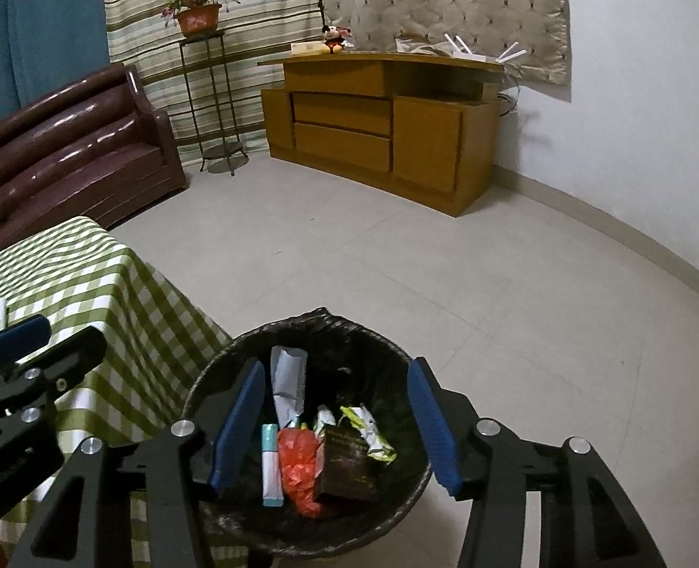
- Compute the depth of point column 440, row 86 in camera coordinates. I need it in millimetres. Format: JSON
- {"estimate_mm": 1250}
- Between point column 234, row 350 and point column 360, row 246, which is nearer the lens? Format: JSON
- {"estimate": "point column 234, row 350"}
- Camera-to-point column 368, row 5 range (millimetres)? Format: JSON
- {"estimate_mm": 1298}
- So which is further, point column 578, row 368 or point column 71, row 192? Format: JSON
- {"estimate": "point column 71, row 192"}
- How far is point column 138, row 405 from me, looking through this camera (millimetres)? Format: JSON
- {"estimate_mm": 177}
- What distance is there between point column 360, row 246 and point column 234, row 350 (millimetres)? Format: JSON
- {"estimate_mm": 903}
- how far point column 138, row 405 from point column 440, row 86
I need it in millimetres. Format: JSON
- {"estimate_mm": 1561}
